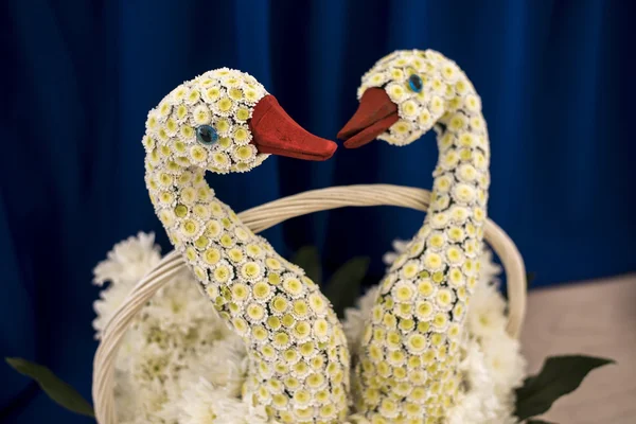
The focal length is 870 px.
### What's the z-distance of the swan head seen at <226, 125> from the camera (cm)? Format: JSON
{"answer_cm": 71.1}

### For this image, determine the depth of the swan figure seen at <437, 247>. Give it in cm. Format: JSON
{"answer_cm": 82.4}

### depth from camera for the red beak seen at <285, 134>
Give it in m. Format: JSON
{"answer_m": 0.717}

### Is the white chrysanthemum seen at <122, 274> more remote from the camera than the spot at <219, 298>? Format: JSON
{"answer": true}

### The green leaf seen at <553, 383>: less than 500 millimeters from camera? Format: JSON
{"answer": false}

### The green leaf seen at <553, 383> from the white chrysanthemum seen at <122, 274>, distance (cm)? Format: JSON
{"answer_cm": 45.9}

